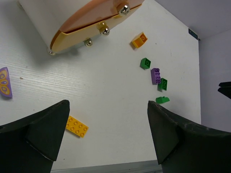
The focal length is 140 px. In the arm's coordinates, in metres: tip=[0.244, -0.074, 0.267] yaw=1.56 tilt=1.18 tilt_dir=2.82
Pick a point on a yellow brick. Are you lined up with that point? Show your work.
Yellow brick: at (76, 126)
Where the gripper would land if it went straight down: (51, 110)
Gap right in the picture ≈ 0.062 m
Gap up in the picture ≈ -0.040 m
Picture right, in the arm's axes = (cos(yaw), sin(yaw)) = (cos(1.56), sin(1.56)) = (0.011, 1.000)
Picture up, in the arm's axes = (-sin(yaw), cos(yaw)) = (-1.000, 0.011)
Move = gap right · picture right + gap up · picture up = 0.062 · (0.011, 1.000) + (-0.040) · (-1.000, 0.011) = (0.041, 0.062) m
Target = tip + move = (0.244, -0.074) + (0.041, 0.062) = (0.285, -0.012) m
Distance to move = √(0.041² + 0.062²) = 0.074 m
Lined up (within 0.02 m)? 0.074 ≥ 0.02, so no
